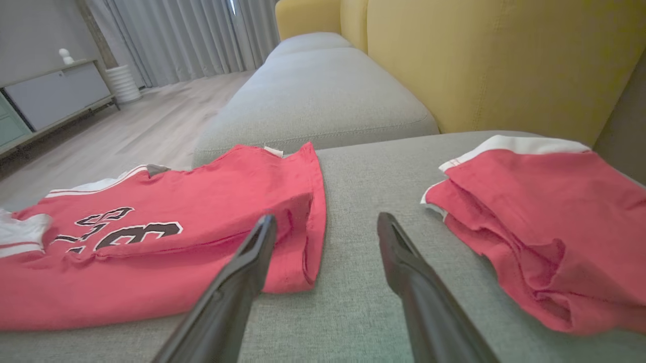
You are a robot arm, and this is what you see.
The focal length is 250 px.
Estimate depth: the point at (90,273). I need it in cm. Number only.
20
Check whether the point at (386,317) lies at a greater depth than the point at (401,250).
yes
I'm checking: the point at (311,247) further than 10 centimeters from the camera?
yes
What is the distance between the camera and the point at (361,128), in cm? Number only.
50
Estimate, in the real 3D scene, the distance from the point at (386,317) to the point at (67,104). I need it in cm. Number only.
288
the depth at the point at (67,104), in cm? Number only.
191
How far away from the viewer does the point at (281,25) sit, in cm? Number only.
232
